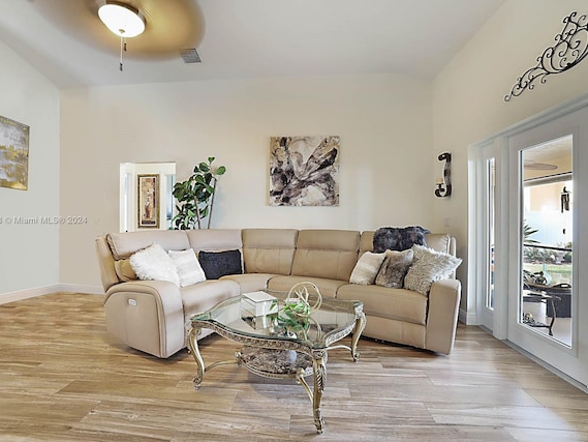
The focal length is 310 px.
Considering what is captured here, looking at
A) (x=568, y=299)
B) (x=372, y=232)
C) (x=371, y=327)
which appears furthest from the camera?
(x=372, y=232)

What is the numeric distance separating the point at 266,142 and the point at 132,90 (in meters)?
2.25

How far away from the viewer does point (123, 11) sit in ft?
9.99

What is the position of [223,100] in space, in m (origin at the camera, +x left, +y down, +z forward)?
(1.05, -1.78, 4.60)

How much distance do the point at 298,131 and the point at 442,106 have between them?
1.92m

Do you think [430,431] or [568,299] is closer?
[430,431]

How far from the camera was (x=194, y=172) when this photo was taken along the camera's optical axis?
4.37 meters

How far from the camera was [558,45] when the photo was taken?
233 cm

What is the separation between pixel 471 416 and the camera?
6.10 ft

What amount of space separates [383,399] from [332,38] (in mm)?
3581

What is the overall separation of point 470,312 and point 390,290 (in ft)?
4.25

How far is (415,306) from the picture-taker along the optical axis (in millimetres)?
2763

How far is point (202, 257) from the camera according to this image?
367 cm

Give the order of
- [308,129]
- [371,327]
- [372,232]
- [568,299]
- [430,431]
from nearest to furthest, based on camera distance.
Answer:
[430,431], [568,299], [371,327], [372,232], [308,129]

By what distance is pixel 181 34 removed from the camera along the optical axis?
359 centimetres

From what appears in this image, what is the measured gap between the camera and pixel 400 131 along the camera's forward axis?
173 inches

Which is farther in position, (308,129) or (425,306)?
(308,129)

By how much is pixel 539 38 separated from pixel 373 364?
289 cm

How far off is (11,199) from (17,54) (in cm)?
201

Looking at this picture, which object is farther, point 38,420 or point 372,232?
point 372,232

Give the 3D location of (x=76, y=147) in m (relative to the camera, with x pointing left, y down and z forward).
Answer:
(3.47, -1.17, 4.88)

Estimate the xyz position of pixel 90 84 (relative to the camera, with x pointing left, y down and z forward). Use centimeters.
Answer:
(315, -211, 473)

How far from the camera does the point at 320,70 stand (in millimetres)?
4275
